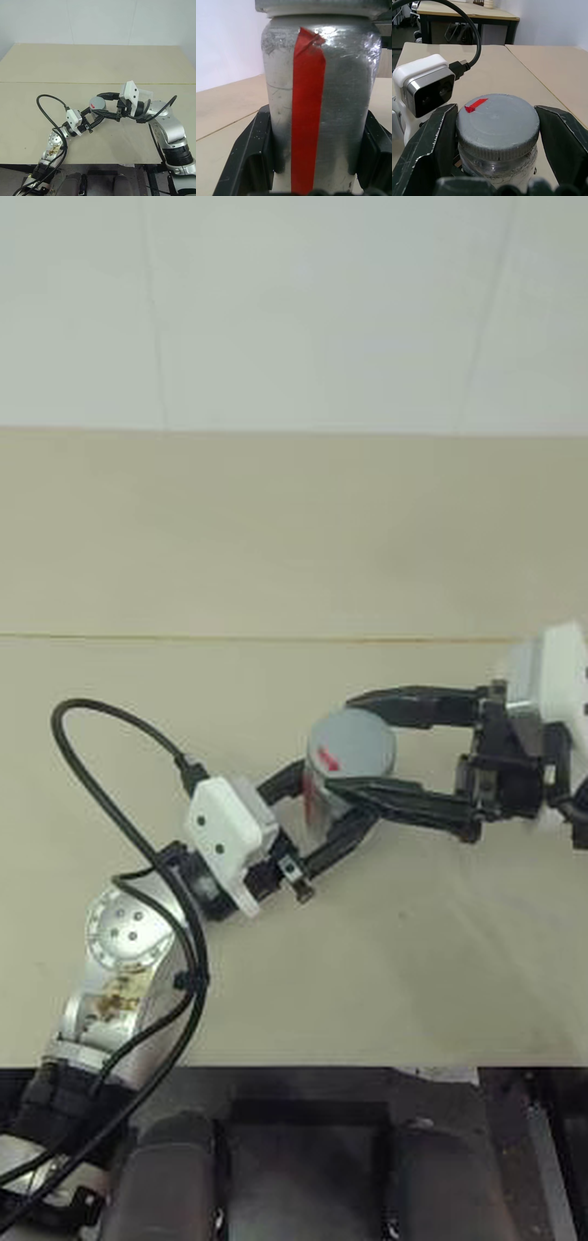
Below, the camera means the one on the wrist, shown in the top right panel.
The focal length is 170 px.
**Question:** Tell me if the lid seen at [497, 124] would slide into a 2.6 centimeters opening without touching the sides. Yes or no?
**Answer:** no

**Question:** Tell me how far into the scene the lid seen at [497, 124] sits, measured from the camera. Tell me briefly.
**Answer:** 8.5 centimeters.

